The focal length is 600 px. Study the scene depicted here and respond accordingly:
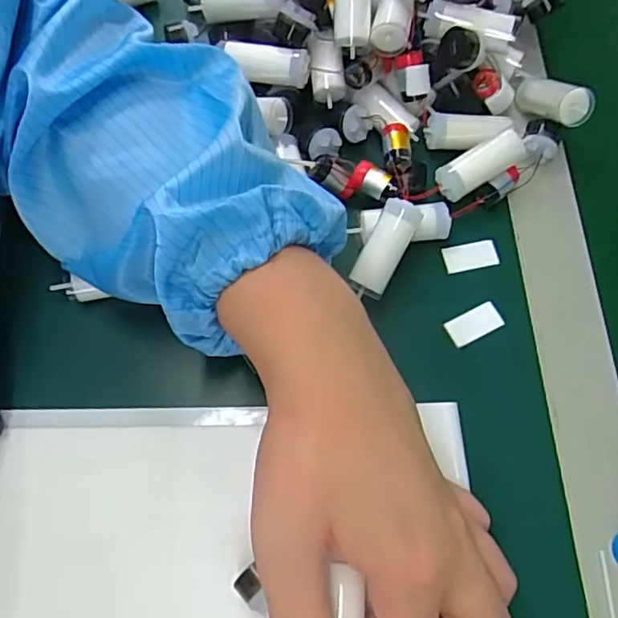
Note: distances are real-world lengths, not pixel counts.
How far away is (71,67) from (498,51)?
0.771 feet

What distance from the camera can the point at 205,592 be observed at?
0.933 feet

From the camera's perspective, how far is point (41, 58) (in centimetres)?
24.9

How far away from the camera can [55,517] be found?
0.956 feet

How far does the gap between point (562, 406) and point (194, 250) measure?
212 mm

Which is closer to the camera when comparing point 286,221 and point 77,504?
point 286,221

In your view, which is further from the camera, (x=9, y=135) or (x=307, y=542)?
(x=9, y=135)

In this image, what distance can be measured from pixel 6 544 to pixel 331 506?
6.76 inches

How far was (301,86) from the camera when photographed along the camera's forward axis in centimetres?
34.7

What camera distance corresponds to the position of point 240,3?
35.2 cm

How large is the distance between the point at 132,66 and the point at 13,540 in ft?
0.75

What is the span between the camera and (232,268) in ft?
0.80

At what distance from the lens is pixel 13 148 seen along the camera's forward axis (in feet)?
0.88

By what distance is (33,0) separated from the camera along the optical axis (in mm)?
256

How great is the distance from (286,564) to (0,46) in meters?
0.23

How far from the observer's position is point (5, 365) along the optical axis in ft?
1.01

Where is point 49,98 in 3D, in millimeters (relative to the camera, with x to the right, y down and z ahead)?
(-108, -87, 247)

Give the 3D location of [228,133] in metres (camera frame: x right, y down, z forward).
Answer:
(-0.034, -0.074, 0.250)

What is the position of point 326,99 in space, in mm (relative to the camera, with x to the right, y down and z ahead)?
(10, -123, 350)

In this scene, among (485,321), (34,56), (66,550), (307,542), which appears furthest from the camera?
(485,321)

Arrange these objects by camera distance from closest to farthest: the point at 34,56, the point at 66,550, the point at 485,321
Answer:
the point at 34,56
the point at 66,550
the point at 485,321

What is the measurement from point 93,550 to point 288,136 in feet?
0.79

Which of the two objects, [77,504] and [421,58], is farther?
[421,58]
